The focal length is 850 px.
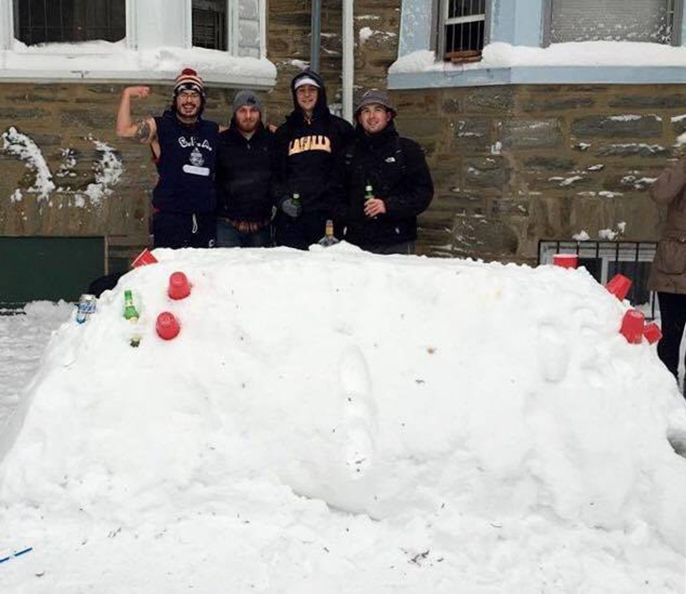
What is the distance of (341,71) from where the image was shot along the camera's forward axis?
8391mm

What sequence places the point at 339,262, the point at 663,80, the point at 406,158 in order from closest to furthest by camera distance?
the point at 339,262 → the point at 406,158 → the point at 663,80

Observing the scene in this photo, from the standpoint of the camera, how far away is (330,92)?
27.6ft

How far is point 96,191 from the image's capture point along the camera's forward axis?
7414 mm

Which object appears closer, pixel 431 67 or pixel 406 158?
pixel 406 158

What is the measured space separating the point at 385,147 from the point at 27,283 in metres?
3.90

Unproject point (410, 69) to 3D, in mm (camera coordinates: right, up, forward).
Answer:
(617, 2074, 7746)

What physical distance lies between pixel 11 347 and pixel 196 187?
2096 mm

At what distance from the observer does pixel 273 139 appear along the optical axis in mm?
5816

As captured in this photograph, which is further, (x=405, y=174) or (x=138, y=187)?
(x=138, y=187)

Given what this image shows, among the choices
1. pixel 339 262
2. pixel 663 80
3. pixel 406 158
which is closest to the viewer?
pixel 339 262

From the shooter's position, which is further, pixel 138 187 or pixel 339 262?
pixel 138 187

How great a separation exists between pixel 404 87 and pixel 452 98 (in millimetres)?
563

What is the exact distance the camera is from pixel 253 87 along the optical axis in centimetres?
790

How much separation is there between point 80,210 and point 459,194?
131 inches

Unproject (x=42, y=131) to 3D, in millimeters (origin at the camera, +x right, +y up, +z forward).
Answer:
(-2602, 1433, 7348)

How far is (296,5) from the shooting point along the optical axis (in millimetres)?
8297

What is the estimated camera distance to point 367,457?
138 inches

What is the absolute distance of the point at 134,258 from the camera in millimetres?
7484

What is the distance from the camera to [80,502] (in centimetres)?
343

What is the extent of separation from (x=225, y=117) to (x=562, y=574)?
5521mm

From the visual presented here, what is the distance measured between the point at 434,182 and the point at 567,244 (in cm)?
129

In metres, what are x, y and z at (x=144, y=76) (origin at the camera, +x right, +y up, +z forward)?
(-1.70, 1.89, 7.29)
